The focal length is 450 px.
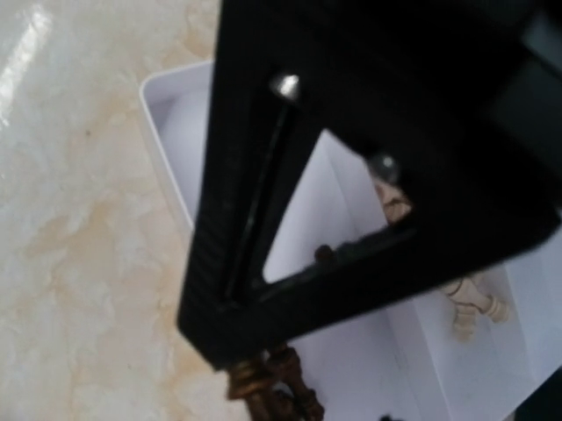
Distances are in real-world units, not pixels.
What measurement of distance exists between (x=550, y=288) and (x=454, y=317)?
0.368 feet

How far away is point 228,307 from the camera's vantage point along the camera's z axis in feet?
0.313

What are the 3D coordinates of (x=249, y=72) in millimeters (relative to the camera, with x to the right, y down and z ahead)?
(-5, -23, 74)

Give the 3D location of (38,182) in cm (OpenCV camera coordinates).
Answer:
(-12.0, -1.4, 20.9)

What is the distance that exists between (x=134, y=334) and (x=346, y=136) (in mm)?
187

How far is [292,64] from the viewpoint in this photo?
66 mm

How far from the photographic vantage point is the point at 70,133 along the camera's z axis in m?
0.217

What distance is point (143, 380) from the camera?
0.719ft

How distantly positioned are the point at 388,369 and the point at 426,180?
239 millimetres

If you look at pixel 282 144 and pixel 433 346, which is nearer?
pixel 282 144

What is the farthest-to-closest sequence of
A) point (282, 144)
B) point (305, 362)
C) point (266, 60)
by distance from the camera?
point (305, 362), point (282, 144), point (266, 60)

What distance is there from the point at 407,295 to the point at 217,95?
0.158 ft

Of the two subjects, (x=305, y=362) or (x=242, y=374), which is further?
(x=305, y=362)

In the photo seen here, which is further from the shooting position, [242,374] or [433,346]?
[433,346]

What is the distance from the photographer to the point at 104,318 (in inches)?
8.47

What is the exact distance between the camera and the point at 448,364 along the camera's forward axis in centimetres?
28.8

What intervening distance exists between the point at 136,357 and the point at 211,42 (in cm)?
18.0

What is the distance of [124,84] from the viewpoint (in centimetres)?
23.0

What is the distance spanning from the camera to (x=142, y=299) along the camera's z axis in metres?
0.223

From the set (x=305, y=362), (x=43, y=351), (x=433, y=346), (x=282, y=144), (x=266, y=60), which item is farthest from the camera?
(x=433, y=346)

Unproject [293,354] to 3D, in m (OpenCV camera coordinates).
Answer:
(0.009, 0.078, 0.235)

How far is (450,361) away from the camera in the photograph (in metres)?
0.289

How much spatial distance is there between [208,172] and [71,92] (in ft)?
0.561
